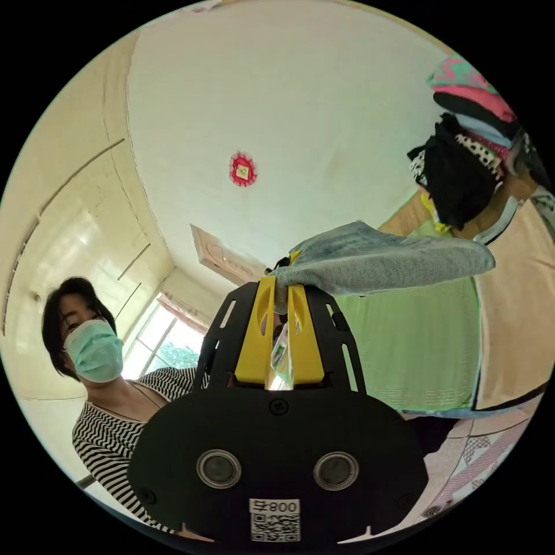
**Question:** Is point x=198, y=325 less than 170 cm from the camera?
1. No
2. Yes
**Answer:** 1

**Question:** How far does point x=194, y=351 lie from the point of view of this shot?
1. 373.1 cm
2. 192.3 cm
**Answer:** 1

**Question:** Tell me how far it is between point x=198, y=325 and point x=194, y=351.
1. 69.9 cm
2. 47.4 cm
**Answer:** 1

